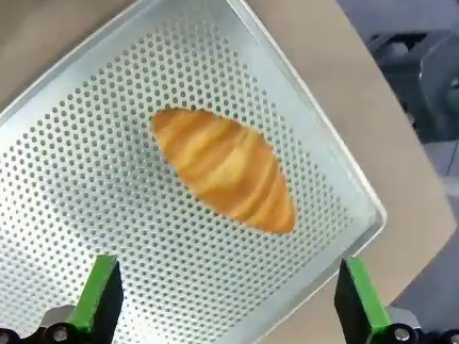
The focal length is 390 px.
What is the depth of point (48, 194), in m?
0.29
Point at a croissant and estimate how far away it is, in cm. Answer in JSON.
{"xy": [223, 159], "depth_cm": 27.8}
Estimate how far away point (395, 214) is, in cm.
38.2
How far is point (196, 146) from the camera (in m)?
0.28
